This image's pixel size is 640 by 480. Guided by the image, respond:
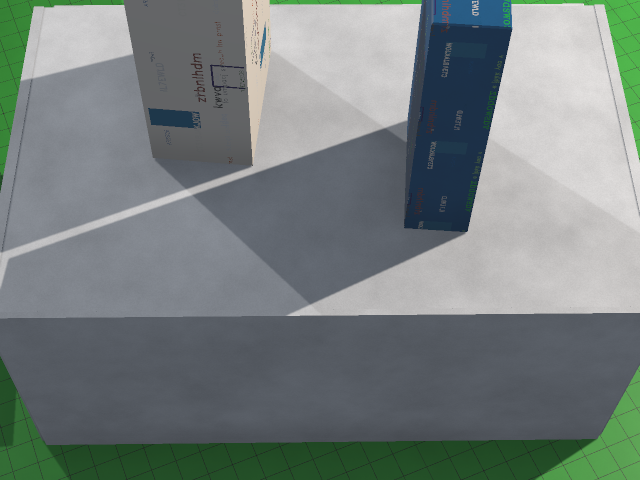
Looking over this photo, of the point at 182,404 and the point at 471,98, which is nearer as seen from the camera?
the point at 471,98

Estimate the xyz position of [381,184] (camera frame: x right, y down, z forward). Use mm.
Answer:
(37, -34, 660)

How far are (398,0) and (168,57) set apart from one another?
0.448 m

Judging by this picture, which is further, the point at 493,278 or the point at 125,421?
the point at 125,421

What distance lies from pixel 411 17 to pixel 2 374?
38.3 cm

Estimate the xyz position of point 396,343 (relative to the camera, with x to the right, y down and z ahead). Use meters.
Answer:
(0.045, 0.061, 0.638)

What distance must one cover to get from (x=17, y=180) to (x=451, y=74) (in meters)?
0.282

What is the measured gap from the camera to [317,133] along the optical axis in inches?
26.83

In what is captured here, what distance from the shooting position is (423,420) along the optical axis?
0.729 meters

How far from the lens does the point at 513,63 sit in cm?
71.6

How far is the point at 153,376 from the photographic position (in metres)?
0.668

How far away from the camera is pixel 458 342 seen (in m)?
0.638

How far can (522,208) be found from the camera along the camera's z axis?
652 mm

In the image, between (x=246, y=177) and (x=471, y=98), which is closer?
(x=471, y=98)

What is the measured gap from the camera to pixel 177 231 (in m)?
0.639

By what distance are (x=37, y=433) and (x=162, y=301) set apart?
205 millimetres

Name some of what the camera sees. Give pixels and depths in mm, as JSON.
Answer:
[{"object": "box", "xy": [452, 108], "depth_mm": 550}]

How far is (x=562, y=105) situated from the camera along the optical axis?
27.43 inches
